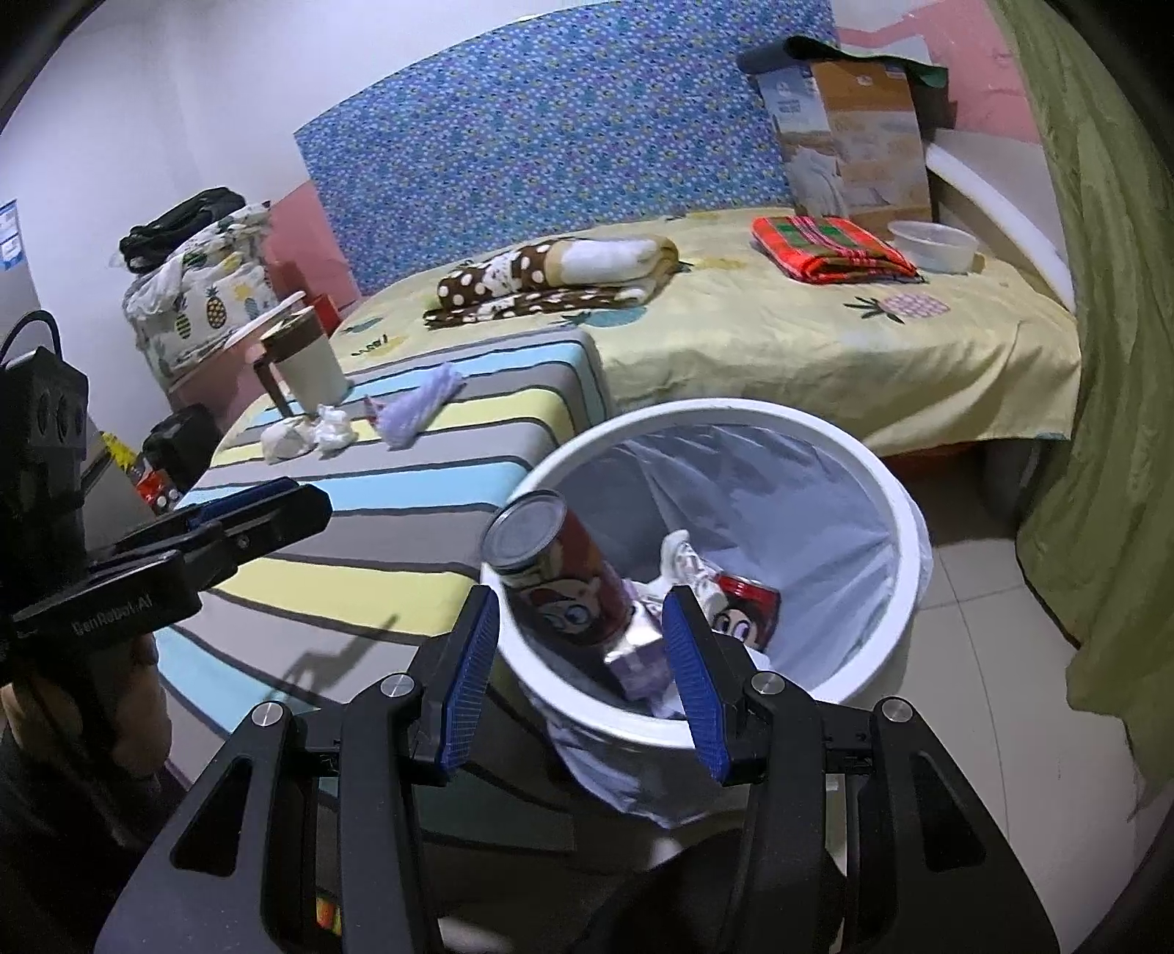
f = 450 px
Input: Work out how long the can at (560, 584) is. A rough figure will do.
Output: The object referred to as the can at (560, 584) is roughly 9 cm long.
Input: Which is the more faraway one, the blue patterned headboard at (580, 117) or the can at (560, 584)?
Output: From the camera's viewpoint, the farther of the blue patterned headboard at (580, 117) and the can at (560, 584) is the blue patterned headboard.
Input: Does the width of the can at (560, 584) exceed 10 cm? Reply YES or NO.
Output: NO.
